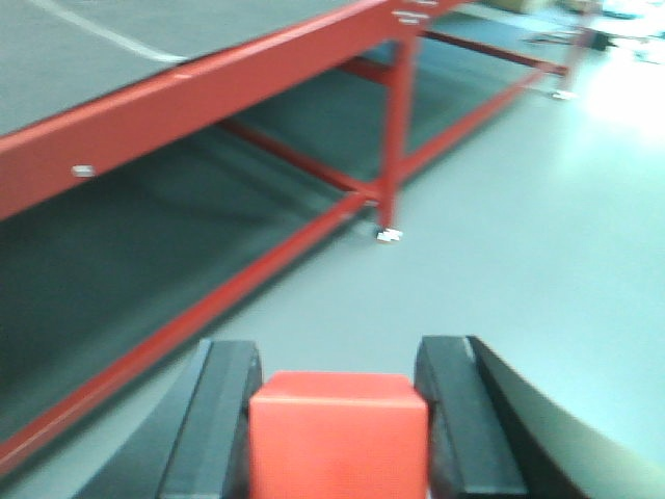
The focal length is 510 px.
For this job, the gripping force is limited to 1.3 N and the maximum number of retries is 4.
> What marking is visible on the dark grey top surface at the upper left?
A pale line
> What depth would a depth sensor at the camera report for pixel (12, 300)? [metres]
Roughly 1.53 m from the viewpoint.
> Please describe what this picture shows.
The picture shows a red or orange object between two dark gripper fingers, with a red metal frame supporting a dark grey surface above a smooth greenish-grey floor.
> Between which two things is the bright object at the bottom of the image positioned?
The two dark gripper fingers
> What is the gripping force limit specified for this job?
1.3 N
